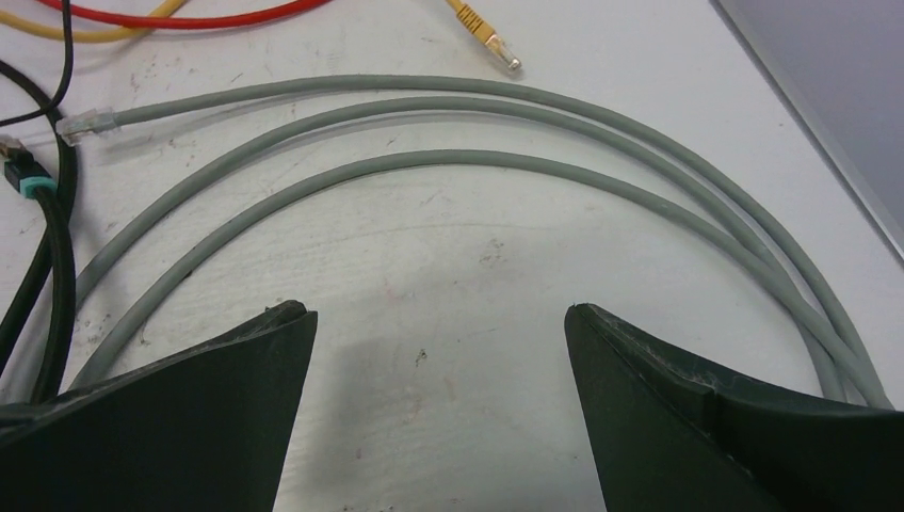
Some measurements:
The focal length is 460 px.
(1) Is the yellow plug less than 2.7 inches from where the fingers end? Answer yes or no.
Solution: No
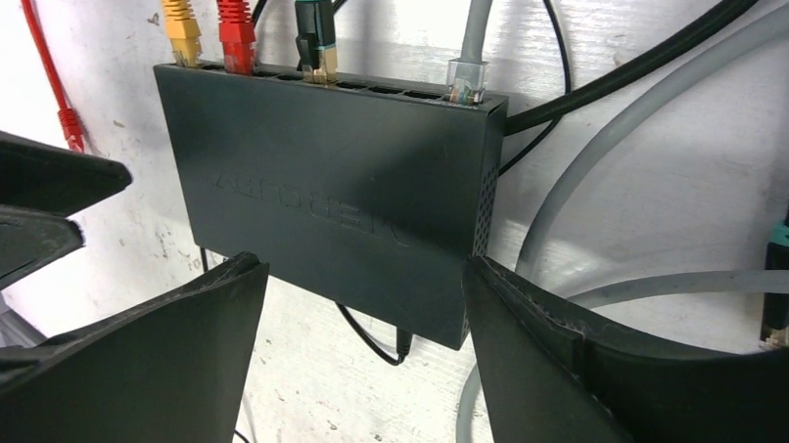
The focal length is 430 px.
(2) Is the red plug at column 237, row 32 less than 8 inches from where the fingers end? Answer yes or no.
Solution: Yes
